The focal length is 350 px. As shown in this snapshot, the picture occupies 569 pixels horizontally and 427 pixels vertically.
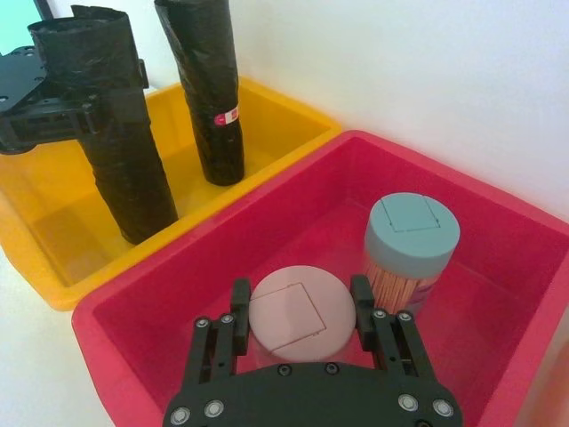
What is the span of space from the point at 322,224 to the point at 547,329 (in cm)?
16.9

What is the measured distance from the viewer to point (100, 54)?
0.579ft

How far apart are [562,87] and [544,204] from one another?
75mm

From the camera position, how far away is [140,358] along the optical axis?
0.203 meters

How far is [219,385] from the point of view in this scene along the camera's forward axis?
0.331 feet

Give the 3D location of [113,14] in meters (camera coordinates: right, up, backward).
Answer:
(-0.092, 0.108, -0.189)

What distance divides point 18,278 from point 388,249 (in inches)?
10.93

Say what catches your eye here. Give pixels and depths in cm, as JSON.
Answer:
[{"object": "blue-lidded jar", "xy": [411, 239], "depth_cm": 18.0}, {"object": "pink-lidded jar", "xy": [289, 318], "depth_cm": 14.8}]

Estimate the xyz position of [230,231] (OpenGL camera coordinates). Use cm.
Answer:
(-3.2, -1.1, -22.3)

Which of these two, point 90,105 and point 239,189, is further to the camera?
point 239,189

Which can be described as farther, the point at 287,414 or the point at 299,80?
the point at 299,80

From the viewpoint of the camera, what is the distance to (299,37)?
29.1 centimetres

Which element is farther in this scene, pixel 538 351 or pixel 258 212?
pixel 258 212

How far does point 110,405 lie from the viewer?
14.2 cm

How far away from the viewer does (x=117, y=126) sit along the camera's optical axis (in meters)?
0.206

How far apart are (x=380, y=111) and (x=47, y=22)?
0.220m

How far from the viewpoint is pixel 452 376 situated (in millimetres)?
209

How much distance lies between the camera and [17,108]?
17.1 cm
